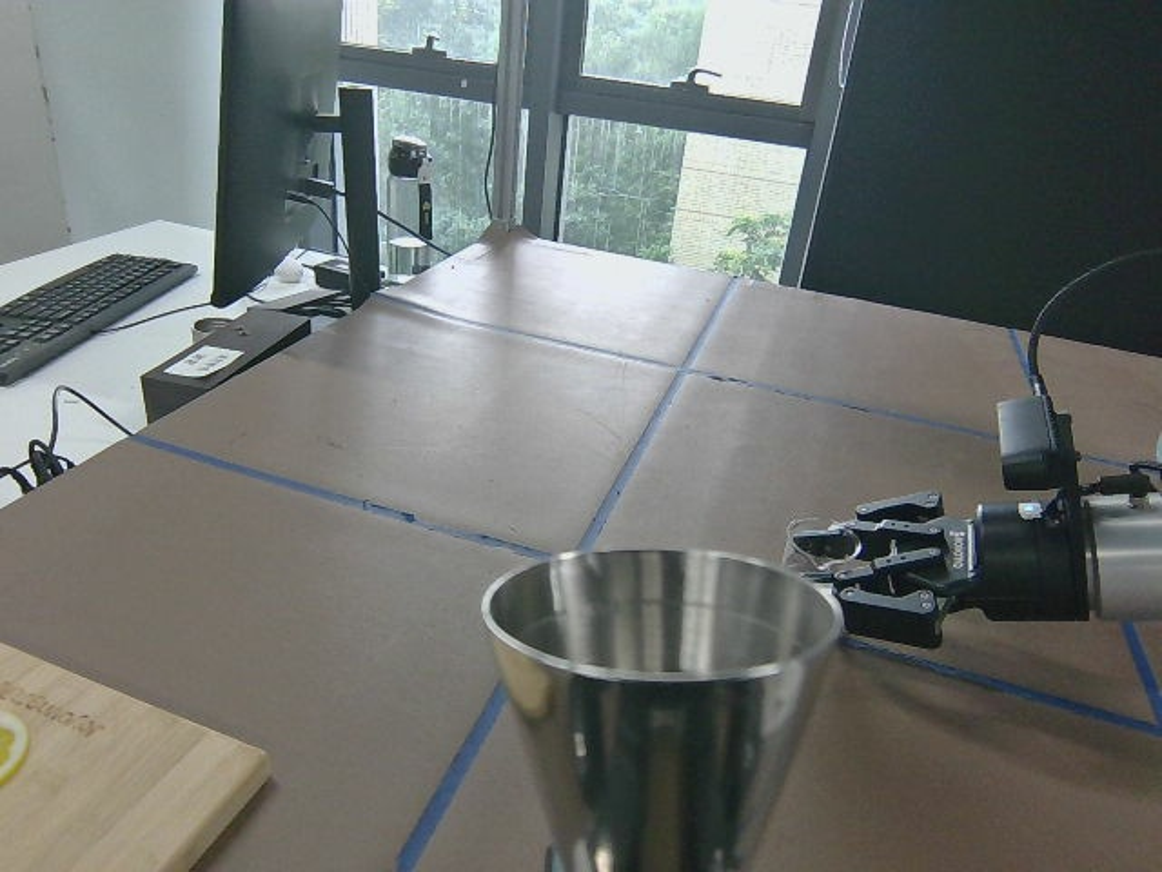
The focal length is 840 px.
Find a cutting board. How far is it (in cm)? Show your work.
Position in the image: (122, 785)
Endpoints: (26, 757), (265, 757)
Apparent size = 265 − 26 = 239 px
Physical size ≈ 11.3 cm
Distance = focal length × physical size ÷ apparent size = 840 × 11.3 ÷ 239 = 39.7 cm
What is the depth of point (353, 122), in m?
1.05
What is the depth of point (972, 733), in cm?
51.5
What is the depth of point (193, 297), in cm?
127.2
